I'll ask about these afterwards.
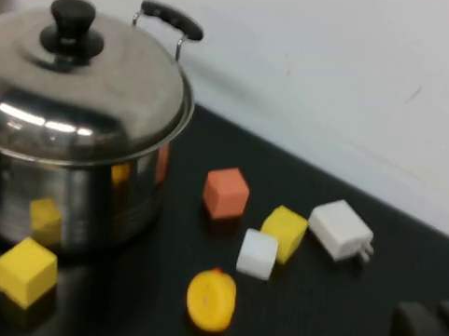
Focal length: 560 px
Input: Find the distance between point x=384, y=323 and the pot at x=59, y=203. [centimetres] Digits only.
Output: 33
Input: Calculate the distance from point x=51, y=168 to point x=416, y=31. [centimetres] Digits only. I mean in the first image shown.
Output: 40
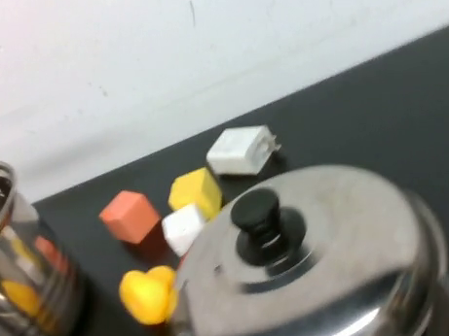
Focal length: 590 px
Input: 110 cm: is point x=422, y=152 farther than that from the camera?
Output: no
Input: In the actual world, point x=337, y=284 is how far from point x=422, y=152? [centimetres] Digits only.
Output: 17
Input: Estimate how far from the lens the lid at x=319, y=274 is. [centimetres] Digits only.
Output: 39
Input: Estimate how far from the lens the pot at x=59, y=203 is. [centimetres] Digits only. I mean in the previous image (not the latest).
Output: 47
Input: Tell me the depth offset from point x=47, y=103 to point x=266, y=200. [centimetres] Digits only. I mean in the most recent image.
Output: -30
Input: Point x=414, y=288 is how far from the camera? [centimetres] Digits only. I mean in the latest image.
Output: 38
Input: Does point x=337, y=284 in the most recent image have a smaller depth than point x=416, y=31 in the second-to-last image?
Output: yes
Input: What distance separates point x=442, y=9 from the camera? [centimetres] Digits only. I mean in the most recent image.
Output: 64
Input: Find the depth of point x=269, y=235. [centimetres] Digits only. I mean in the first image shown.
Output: 58
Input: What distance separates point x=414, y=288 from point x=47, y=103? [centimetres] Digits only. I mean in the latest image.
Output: 50
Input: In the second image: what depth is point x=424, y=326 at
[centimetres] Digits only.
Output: 37
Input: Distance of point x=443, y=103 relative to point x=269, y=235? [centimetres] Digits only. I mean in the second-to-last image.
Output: 24
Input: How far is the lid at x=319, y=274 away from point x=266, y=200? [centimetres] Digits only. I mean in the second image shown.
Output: 6
